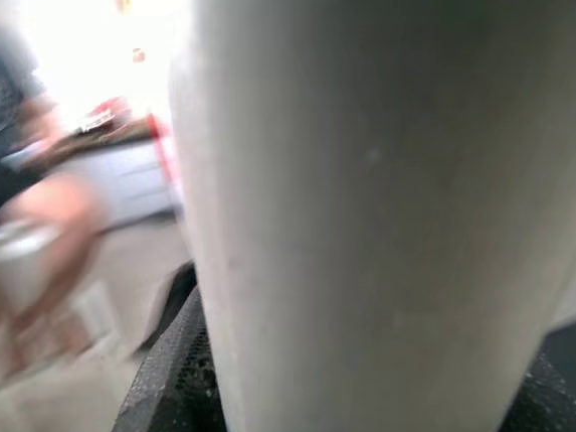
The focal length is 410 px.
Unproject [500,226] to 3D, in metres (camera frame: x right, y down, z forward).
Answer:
(0.026, 0.001, 0.049)

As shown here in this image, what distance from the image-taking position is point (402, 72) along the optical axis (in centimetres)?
4.2

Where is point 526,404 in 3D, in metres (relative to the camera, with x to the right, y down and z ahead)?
(0.038, 0.030, 0.063)

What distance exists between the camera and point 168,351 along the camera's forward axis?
0.216 ft

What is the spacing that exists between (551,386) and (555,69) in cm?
5.0

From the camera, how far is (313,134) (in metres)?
0.05

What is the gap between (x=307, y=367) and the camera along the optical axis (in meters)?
0.06

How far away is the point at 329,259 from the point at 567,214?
0.03m

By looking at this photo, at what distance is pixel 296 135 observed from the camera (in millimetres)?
47

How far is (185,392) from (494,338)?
46 mm

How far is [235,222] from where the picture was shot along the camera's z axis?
0.06 meters

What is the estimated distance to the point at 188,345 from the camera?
6.6cm

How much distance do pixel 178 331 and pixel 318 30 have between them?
0.170ft

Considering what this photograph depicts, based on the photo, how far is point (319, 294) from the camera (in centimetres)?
5.5

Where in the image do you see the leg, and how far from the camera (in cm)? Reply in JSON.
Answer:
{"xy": [373, 214], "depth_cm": 4.9}
